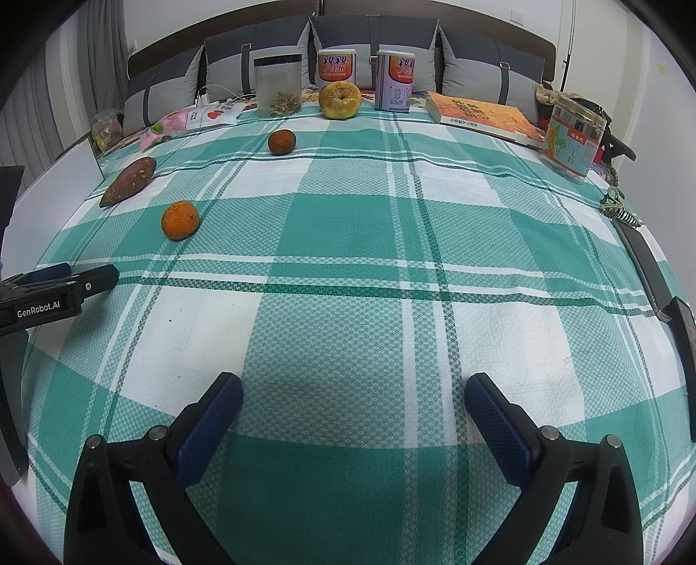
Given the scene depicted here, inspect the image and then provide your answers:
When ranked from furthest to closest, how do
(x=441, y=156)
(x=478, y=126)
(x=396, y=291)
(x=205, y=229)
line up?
1. (x=478, y=126)
2. (x=441, y=156)
3. (x=205, y=229)
4. (x=396, y=291)

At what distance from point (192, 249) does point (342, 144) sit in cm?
20.6

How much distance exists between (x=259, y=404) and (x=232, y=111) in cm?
53.4

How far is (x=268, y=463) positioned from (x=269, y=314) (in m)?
0.074

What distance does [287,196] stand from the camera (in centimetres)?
20.1

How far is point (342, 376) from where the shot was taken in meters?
0.115

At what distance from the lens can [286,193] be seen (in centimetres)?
20.4

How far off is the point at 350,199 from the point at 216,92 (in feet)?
4.277

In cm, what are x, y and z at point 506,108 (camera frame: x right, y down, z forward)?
(32.4, -39.9, 38.2)

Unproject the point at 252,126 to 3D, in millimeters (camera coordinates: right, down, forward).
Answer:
(-159, -277, 343)

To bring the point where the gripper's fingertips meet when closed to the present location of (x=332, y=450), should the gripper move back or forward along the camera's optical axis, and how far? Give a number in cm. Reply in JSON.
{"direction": "back", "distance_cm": 3.4}

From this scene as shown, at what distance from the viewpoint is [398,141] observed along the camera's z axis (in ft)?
0.920

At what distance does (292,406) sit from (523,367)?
0.114 metres

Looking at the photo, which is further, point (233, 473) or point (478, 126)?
point (478, 126)

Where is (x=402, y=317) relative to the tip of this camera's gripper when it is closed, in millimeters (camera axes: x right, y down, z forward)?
(24, -27, 4)

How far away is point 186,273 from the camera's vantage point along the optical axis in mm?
152

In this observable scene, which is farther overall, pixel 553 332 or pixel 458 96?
pixel 458 96

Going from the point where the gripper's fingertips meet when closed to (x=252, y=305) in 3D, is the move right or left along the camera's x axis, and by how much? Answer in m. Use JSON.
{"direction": "left", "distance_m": 0.054}

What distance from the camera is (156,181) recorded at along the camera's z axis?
248mm

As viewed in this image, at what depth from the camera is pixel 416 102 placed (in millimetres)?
458

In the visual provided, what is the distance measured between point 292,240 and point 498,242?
0.144m

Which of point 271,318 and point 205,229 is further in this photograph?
point 205,229

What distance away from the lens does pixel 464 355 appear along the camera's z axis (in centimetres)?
12.0

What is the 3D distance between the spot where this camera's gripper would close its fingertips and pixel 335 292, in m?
0.043

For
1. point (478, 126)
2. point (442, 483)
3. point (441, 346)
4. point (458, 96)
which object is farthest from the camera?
point (458, 96)

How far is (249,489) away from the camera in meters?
0.082

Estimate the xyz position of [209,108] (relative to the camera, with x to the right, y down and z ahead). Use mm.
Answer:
(-275, -368, 365)
